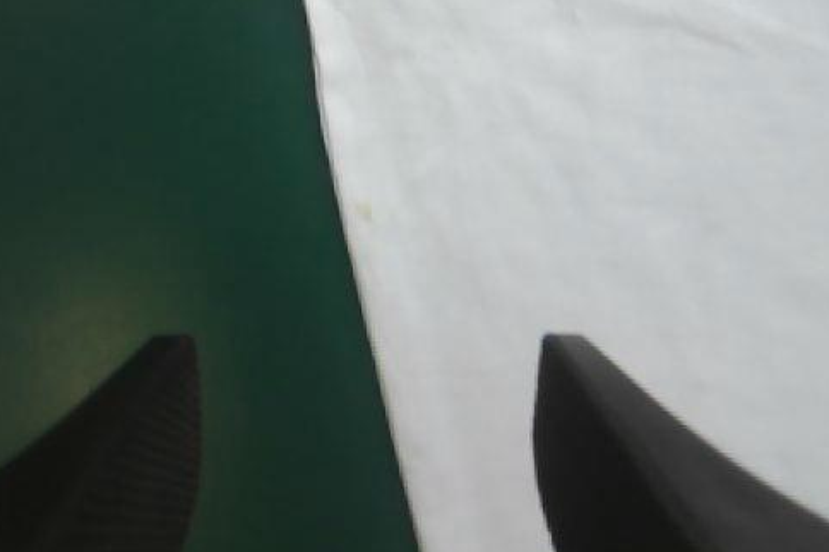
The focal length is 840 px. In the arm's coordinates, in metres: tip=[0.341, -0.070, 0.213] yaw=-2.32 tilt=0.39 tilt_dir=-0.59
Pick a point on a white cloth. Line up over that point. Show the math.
White cloth: at (629, 60)
Going straight down, the gripper lands at: (397, 295)
Error right in the picture: about 0.067 m
Error up in the picture: about 0.063 m
Picture right, in the arm's axes = (cos(yaw), sin(yaw)) = (cos(-2.32), sin(-2.32)) = (-0.681, -0.732)
Picture up, in the arm's axes = (-sin(yaw), cos(yaw)) = (0.732, -0.681)
Move = error right * picture right + error up * picture up = 0.067 * (-0.681, -0.732) + 0.063 * (0.732, -0.681) = (0.000, -0.092) m
New position = tip + move = (0.341, -0.070) + (0.000, -0.092) = (0.341, -0.162) m
Length of the move = sqrt(0.000^2 + (-0.092)^2) = 0.092 m
Already lined up (within 0.02 m)? 0.092 >= 0.02, so no
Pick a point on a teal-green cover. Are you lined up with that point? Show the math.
Teal-green cover: at (47, 60)
Going straight down, the gripper lands at: (397, 295)
Error right in the picture: about -0.104 m
Error up in the picture: about 0.071 m
Picture right, in the arm's axes = (cos(yaw), sin(yaw)) = (cos(-2.32), sin(-2.32)) = (-0.681, -0.732)
Picture up, in the arm's axes = (-sin(yaw), cos(yaw)) = (0.732, -0.681)
Move = error right * picture right + error up * picture up = -0.104 * (-0.681, -0.732) + 0.071 * (0.732, -0.681) = (0.123, 0.028) m
New position = tip + move = (0.341, -0.070) + (0.123, 0.028) = (0.464, -0.042) m
Length of the move = sqrt(0.123^2 + 0.028^2) = 0.126 m
Lined up (within 0.02 m)? 0.126 >= 0.02, so no
